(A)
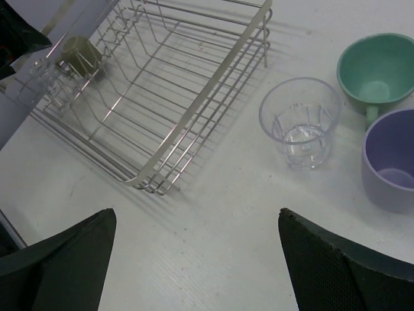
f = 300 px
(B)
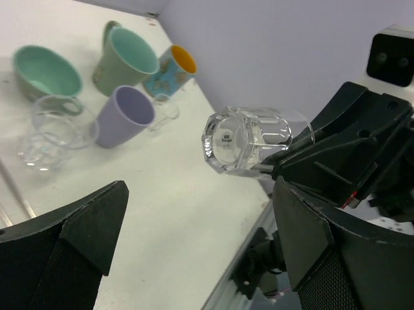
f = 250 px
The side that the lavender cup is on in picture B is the left.
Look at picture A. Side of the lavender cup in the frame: right.
